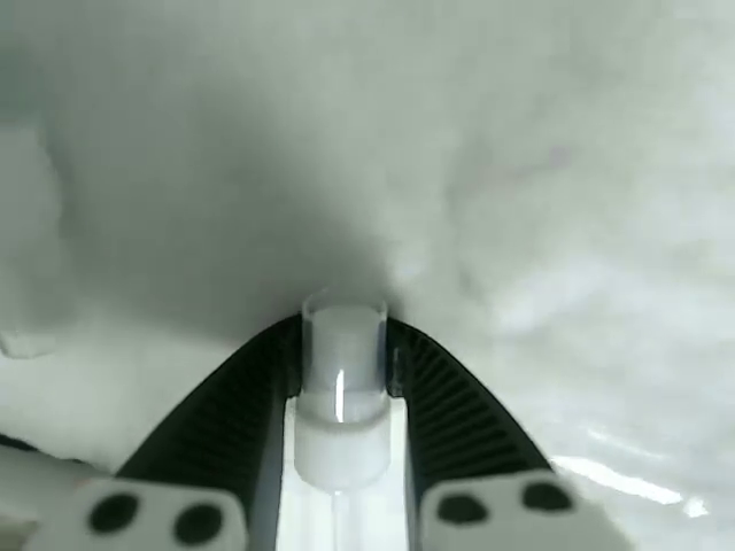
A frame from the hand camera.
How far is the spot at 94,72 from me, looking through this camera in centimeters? 10.5
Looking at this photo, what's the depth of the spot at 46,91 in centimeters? 10.8
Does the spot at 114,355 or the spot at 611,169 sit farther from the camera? spot at 114,355
